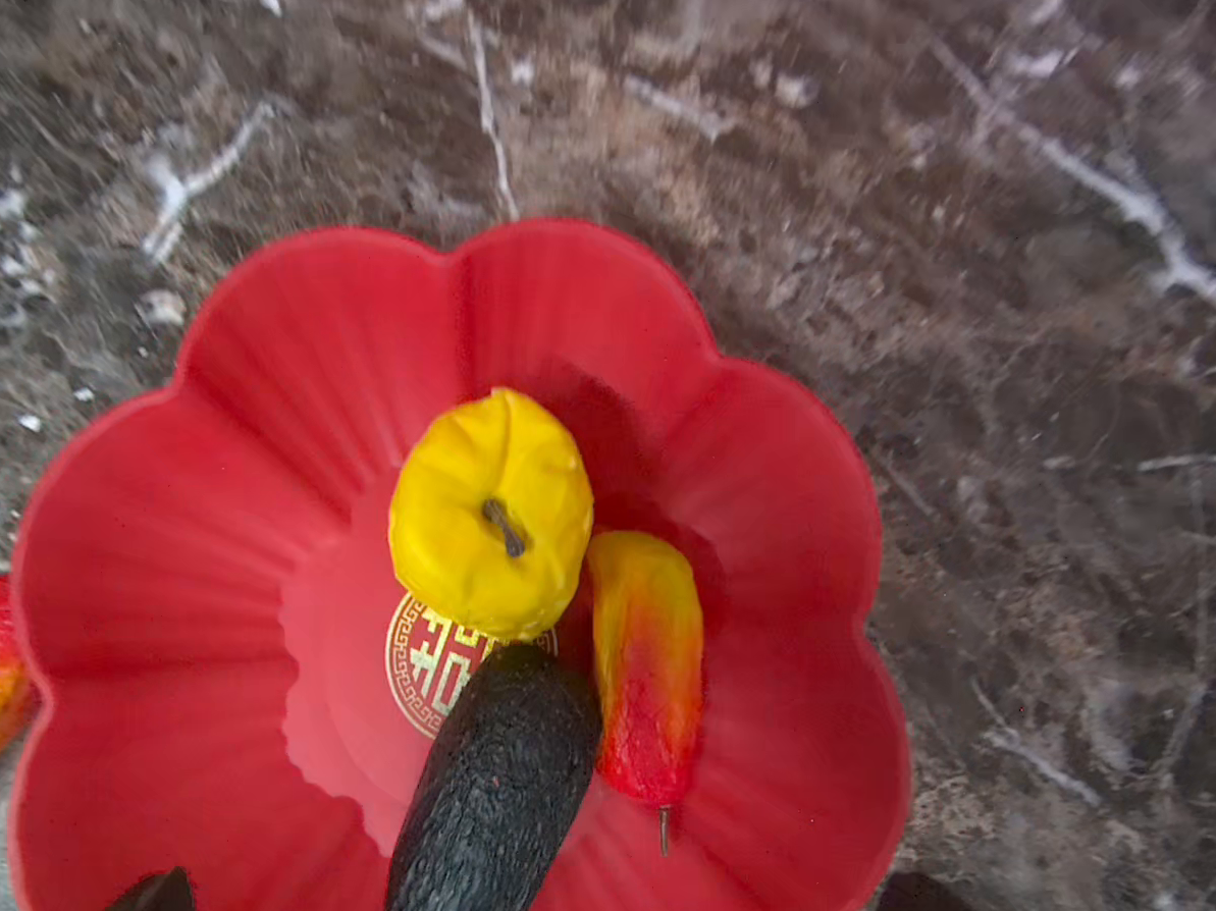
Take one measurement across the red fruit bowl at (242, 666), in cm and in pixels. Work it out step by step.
Real size ≈ 23.5 cm
Edge pixels: (31, 665), (881, 665)
Size in pixels = 881 − 31 = 850 px
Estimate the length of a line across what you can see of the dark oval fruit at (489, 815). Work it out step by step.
Real size ≈ 4.3 cm
Edge pixels: (418, 781), (558, 848)
Size in pixels = √((558 − 418)² + (848 − 781)²) = 155 px
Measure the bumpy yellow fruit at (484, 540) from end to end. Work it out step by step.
Real size ≈ 6.0 cm
Edge pixels: (452, 620), (539, 404)
Size in pixels = √((539 − 452)² + (620 − 404)²) = 233 px
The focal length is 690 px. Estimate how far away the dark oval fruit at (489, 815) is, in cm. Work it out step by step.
Distance = focal length × real size ÷ size in pixels = 690 × 4.3 ÷ 155 = 19.1 cm
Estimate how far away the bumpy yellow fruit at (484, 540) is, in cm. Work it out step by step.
Distance = focal length × real size ÷ size in pixels = 690 × 6.0 ÷ 233 = 17.8 cm
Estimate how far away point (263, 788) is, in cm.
21.7
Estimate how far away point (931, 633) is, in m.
0.25
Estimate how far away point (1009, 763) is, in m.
0.25
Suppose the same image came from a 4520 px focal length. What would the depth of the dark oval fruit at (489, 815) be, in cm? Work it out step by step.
Distance = focal length × real size ÷ size in pixels = 4520 × 4.3 ÷ 155 = 125.4 cm
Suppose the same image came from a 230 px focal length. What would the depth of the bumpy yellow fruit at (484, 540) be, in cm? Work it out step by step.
Distance = focal length × real size ÷ size in pixels = 230 × 6.0 ÷ 233 = 5.9 cm
